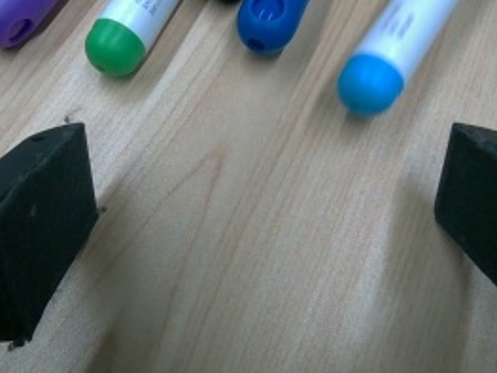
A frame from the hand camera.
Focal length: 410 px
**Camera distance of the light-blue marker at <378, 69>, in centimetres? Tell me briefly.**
Looking through the camera, the light-blue marker at <378, 69> is about 9.6 centimeters away.

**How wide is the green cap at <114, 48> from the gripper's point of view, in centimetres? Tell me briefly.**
The width across the green cap at <114, 48> works out to 1.4 centimeters.

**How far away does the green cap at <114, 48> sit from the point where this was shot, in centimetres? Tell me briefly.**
The green cap at <114, 48> lies at roughly 10.3 centimeters from the camera.

